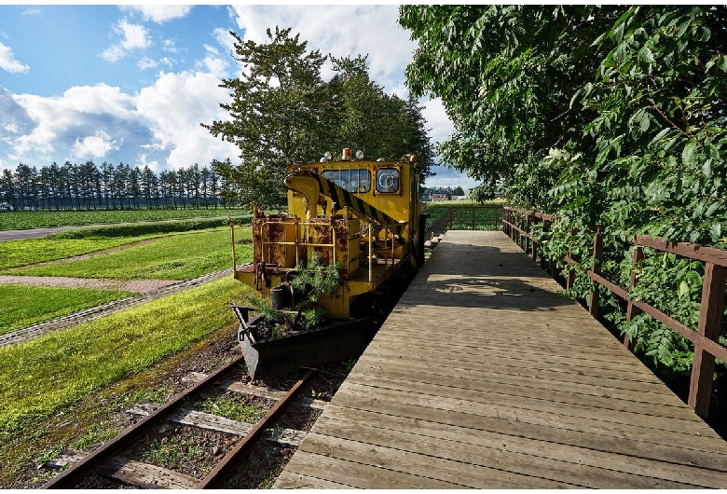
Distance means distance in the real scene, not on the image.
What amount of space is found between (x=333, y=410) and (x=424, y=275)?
17.6 ft

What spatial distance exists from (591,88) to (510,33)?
1.46 m

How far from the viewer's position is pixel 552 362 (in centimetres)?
360

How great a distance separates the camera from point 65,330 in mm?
7766

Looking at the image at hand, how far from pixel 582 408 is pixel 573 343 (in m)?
1.47

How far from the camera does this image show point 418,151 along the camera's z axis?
120ft

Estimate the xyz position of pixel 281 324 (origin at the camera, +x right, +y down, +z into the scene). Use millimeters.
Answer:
(-1294, 1221, 5590)

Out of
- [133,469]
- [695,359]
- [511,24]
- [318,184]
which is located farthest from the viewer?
[318,184]

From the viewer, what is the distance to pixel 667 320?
3.17 metres

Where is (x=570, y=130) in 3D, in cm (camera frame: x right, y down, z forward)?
(341, -191, 586)

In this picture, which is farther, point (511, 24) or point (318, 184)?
point (318, 184)

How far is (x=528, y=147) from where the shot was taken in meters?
8.69

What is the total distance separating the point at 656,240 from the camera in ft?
10.8

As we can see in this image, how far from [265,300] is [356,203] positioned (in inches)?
91.1

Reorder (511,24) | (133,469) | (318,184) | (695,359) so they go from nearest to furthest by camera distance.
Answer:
1. (695,359)
2. (133,469)
3. (511,24)
4. (318,184)

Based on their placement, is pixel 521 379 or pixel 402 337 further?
pixel 402 337

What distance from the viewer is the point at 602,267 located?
5.15 metres

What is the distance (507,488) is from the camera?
2.04 m

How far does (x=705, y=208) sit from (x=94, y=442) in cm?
637

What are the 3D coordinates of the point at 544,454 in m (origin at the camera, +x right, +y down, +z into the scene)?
(1.16, 1.33, 2.28)

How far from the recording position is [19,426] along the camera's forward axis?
4.34m

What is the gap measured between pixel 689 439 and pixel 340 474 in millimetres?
2332

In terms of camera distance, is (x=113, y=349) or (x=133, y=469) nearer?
(x=133, y=469)
